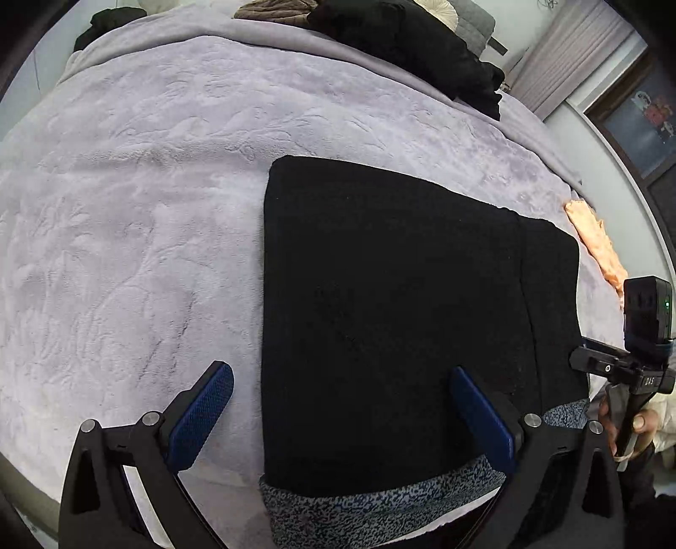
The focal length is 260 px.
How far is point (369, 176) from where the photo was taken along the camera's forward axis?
0.158 metres

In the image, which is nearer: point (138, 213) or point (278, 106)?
point (138, 213)

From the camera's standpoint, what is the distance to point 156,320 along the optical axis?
10.6 cm

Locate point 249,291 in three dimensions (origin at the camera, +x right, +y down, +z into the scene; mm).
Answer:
(-47, 3, 129)

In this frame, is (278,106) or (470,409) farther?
(278,106)

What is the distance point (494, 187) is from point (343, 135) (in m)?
0.232

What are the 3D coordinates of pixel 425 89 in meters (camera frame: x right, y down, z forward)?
(0.143, -0.328, 0.329)

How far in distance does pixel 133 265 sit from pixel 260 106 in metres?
0.164

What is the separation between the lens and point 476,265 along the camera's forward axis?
147 mm

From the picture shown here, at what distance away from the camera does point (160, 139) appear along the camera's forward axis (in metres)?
0.141

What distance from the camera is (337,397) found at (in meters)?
0.105

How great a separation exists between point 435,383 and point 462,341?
2.8 cm

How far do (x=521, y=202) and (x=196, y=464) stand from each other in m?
0.456

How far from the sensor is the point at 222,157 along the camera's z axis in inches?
6.01

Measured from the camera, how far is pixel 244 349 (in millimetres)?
118

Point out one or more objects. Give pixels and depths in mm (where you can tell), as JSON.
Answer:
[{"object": "blue-grey patterned waistband", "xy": [380, 512]}, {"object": "lilac plush bedspread", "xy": [140, 210], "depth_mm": 121}]

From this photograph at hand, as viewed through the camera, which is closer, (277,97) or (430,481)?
(430,481)

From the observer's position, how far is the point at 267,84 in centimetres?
19.4
